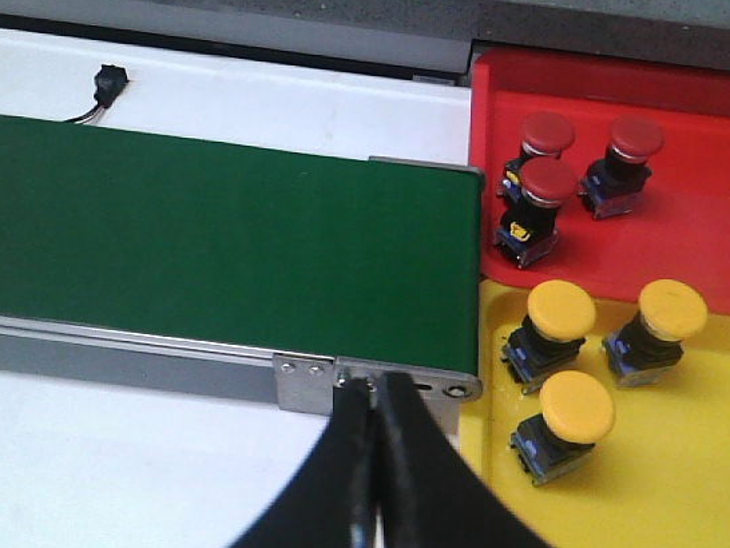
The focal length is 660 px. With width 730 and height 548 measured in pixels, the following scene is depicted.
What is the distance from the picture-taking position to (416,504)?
0.075 metres

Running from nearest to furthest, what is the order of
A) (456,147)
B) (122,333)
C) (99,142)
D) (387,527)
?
(387,527) < (122,333) < (99,142) < (456,147)

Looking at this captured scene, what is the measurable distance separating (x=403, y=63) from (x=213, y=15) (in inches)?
6.80

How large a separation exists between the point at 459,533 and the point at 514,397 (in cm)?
36.5

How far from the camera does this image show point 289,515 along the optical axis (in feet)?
0.242

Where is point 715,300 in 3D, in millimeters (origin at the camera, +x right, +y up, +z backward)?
(229, -17, -431)

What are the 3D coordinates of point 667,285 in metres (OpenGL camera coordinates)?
(0.175, -0.006, -0.381)

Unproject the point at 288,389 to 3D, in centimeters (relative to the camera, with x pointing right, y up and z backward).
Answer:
(-4.5, -6.7, -38.6)

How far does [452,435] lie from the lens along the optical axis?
1.330ft

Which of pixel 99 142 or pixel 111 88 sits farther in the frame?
pixel 111 88

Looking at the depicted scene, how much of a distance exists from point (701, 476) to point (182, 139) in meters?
0.384

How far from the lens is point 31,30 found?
615mm

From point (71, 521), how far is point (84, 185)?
19.6 centimetres

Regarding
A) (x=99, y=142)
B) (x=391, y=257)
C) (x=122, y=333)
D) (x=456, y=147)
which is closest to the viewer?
(x=122, y=333)

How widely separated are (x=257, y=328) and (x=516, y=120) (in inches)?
12.68

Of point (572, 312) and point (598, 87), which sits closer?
point (572, 312)

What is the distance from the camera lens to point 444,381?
353 millimetres

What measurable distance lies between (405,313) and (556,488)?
135 millimetres

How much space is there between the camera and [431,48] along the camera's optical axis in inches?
22.64

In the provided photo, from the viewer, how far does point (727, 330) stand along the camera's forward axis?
43.0 centimetres

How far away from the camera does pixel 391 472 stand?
0.086 metres

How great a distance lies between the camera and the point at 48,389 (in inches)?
16.25

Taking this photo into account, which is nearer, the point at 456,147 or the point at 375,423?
the point at 375,423
